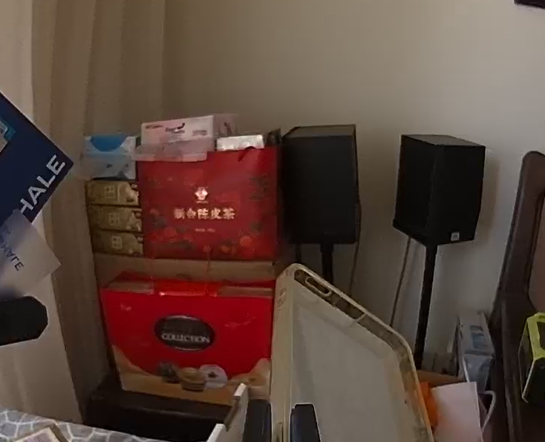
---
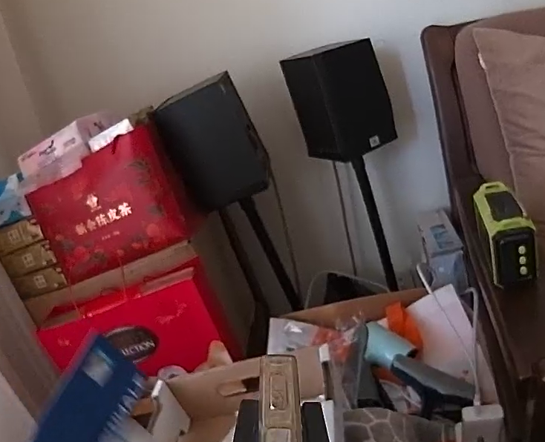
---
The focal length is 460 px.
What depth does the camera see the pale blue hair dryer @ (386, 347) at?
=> 0.690 m
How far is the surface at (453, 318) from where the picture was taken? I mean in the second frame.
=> 0.717 m
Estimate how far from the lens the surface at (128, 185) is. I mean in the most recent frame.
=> 0.745 m
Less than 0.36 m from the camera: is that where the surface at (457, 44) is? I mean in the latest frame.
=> no
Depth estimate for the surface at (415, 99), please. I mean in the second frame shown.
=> 0.997 m
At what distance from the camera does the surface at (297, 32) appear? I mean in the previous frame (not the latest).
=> 1.095 m
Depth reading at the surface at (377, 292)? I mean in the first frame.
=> 1.154 m
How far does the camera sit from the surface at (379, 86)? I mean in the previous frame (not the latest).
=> 1.080 m
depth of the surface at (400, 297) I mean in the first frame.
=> 1.139 m
